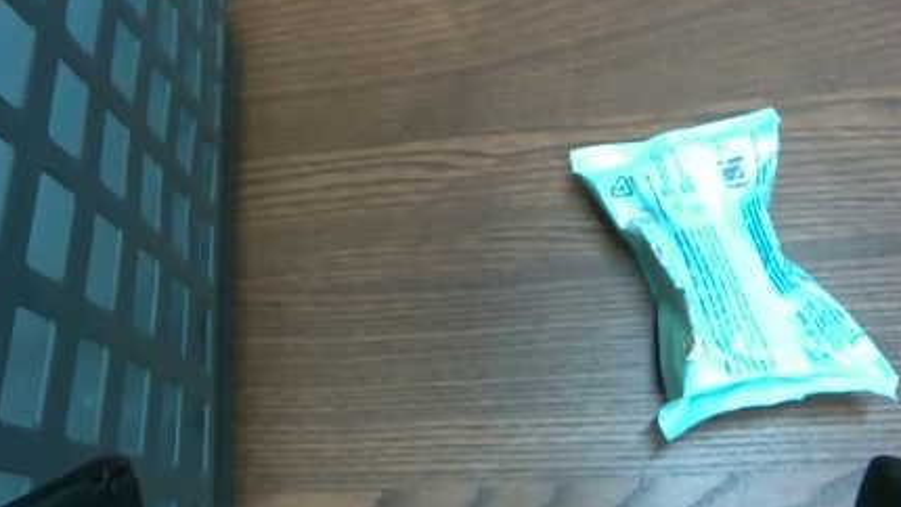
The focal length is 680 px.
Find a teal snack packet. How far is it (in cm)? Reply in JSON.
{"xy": [763, 344], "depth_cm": 23.5}
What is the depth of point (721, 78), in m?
0.321
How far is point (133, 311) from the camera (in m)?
0.200
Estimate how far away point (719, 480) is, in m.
0.252
